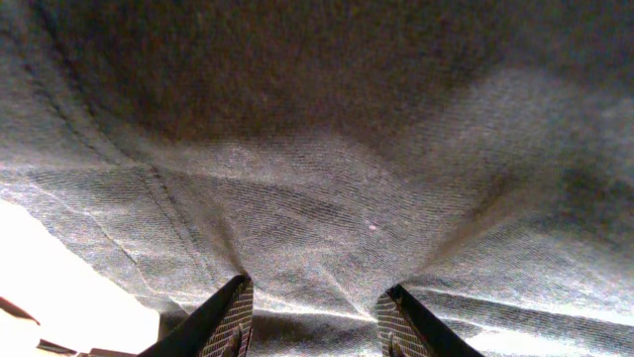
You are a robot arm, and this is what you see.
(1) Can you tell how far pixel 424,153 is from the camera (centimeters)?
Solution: 6.1
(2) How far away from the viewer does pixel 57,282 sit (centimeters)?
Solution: 14.4
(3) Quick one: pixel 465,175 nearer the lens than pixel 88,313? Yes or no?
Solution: Yes
